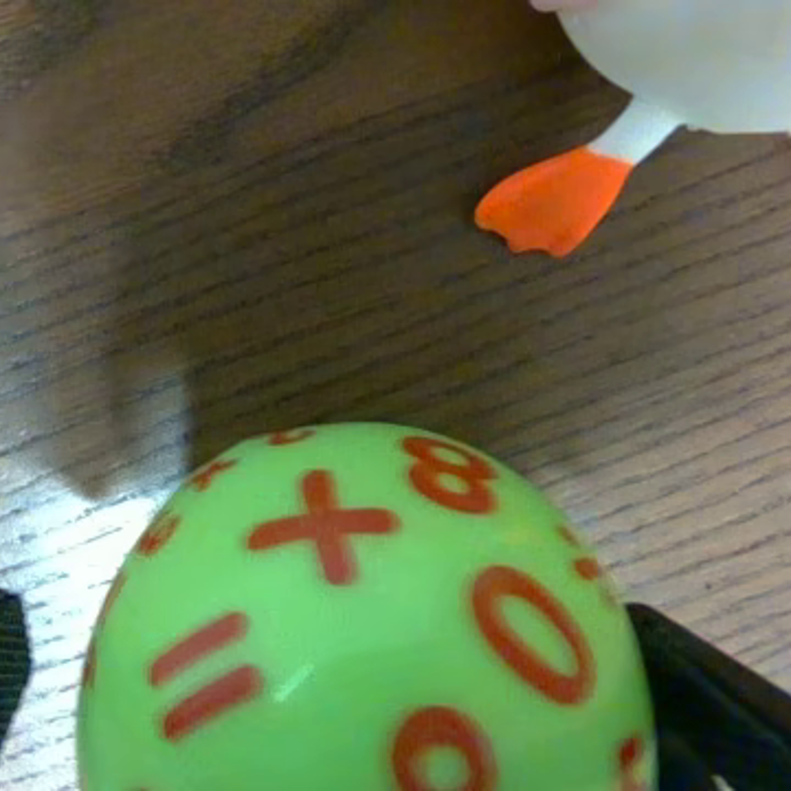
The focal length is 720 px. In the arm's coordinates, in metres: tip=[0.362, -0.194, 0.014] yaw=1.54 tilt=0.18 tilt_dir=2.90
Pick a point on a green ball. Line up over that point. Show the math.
Green ball: pixel (363, 636)
Spot straight below the gripper: (304, 561)
Offset right in the image ≈ 0.003 m
Offset up in the image ≈ 0.024 m (measured in the arm's xy plane; from this camera angle, the point appears below the landing spot)
Image right, in the arm's axes = (cos(yaw), sin(yaw)) = (cos(1.54), sin(1.54)) = (0.031, 1.000)
Image up, in the arm's axes = (-sin(yaw), cos(yaw)) = (-1.000, 0.031)
Move = offset right × image right + offset up × image up = 0.003 × (0.031, 1.000) + 0.024 × (-1.000, 0.031) = (-0.024, 0.004) m
Goal = tip + move = (0.362, -0.194) + (-0.024, 0.004) = (0.338, -0.190) m
Length of the move = √((-0.024)² + 0.004²) = 0.024 m
Lined up already (within 0.02 m)? 0.024 ≥ 0.02, so no
